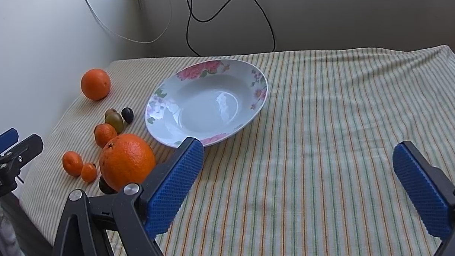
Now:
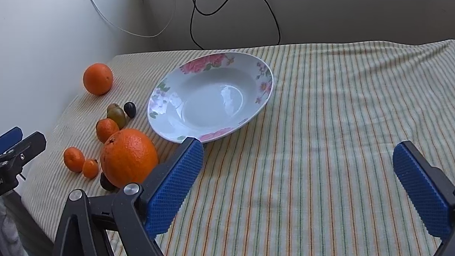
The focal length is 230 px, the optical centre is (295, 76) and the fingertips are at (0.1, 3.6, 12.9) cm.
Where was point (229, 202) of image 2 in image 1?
[225, 205]
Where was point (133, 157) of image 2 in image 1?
[132, 162]
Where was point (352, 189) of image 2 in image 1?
[344, 193]
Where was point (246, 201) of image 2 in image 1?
[241, 205]
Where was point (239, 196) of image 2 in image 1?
[234, 200]
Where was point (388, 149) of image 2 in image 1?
[379, 153]
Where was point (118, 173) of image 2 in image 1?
[117, 178]
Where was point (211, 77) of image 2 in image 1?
[207, 84]
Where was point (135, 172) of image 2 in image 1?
[134, 176]
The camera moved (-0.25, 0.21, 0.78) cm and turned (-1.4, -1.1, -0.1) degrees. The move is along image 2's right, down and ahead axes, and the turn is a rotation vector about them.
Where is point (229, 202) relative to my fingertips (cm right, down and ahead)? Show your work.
In image 1: (225, 205)
Lens distortion: too large to triangulate
Depth by eye ~ 19.0 cm
Right of the camera ~ -6.3 cm
Down from the camera ~ 12.1 cm
From the fingertips = (right, down, depth) - fingertips = (-6.3, 12.1, 19.0) - (0.1, 3.6, 12.9) = (-6.4, 8.5, 6.1) cm
Between the fingers? no
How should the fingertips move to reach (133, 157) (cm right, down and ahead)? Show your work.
In image 1: (132, 162)
Lens distortion: too large to triangulate
Depth by eye ~ 17.8 cm
Right of the camera ~ -16.3 cm
Down from the camera ~ 8.2 cm
From the fingertips = (right, down, depth) - fingertips = (-16.3, 8.2, 17.8) - (0.1, 3.6, 12.9) = (-16.4, 4.6, 4.9) cm
Between the fingers? no
